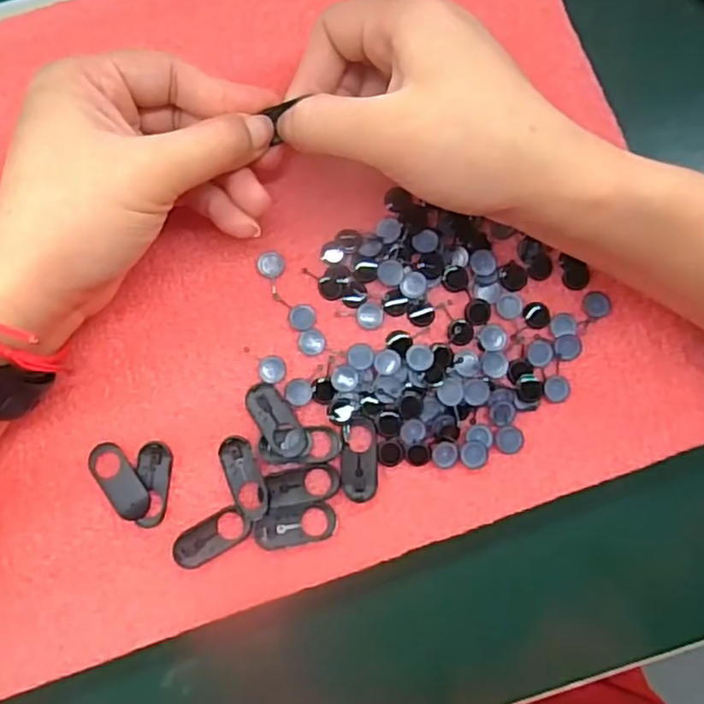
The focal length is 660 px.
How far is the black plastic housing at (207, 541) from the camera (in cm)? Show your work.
Opposite edges: (174, 560), (246, 518)
Actual size ≈ 3.2 cm
Size in the image = sqrt((246 - 174)^2 + (560 - 518)^2) = 83 px
Depth = focal length * actual size / size in the image = 660 * 3.2 / 83 = 25.4 cm
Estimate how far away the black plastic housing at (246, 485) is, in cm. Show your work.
Opposite edges: (229, 438), (258, 520)
Actual size ≈ 3.4 cm
Size in the image = sqrt((258 - 229)^2 + (520 - 438)^2) = 87 px
Depth = focal length * actual size / size in the image = 660 * 3.4 / 87 = 25.8 cm
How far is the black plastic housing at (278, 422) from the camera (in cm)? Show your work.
Opposite edges: (265, 383), (290, 462)
Actual size ≈ 3.3 cm
Size in the image = sqrt((290 - 265)^2 + (462 - 383)^2) = 83 px
Depth = focal length * actual size / size in the image = 660 * 3.3 / 83 = 26.2 cm
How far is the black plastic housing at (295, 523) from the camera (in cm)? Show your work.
Opposite edges: (253, 533), (336, 520)
Actual size ≈ 3.2 cm
Size in the image = sqrt((336 - 253)^2 + (533 - 520)^2) = 84 px
Depth = focal length * actual size / size in the image = 660 * 3.2 / 84 = 25.1 cm
